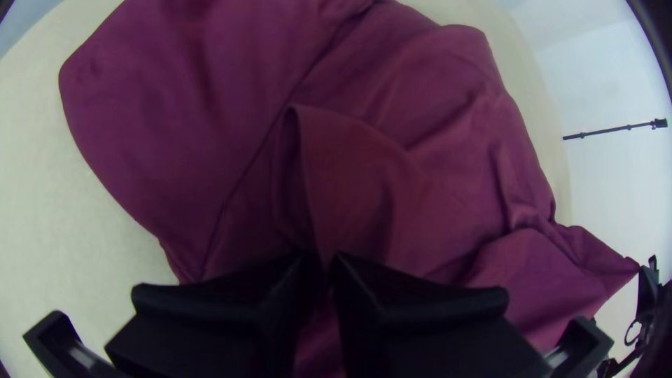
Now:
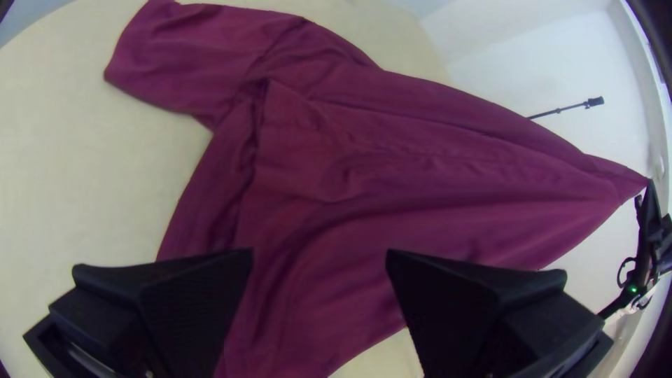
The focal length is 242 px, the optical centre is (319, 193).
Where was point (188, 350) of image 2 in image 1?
on the gripper
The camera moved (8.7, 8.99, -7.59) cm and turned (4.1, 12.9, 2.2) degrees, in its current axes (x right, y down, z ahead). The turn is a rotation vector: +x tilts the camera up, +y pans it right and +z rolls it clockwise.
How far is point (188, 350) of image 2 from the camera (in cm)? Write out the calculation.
Match in image 1: it moves with the camera, so can't triangulate
Depth ≈ 5.5 cm
